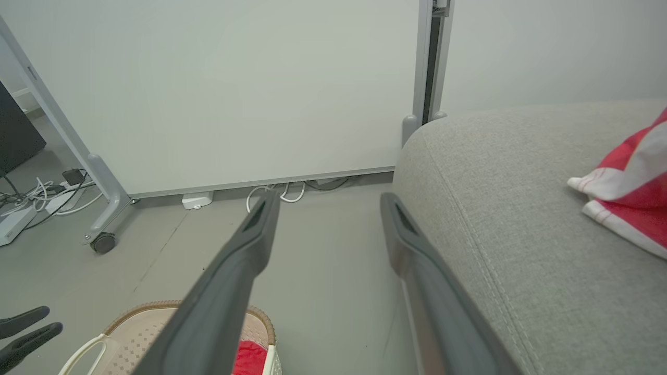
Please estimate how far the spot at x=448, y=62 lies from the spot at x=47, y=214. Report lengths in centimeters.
150.0
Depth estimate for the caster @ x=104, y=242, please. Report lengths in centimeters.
73.2
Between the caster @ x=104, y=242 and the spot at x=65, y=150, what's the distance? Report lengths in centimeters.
128.5
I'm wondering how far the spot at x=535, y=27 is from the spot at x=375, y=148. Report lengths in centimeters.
46.6
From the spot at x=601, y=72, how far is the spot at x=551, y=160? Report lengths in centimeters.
63.9
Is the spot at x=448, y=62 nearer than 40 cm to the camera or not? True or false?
False.
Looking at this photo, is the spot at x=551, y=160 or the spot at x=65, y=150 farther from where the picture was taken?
spot at x=65, y=150
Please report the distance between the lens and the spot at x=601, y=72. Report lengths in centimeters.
60.9
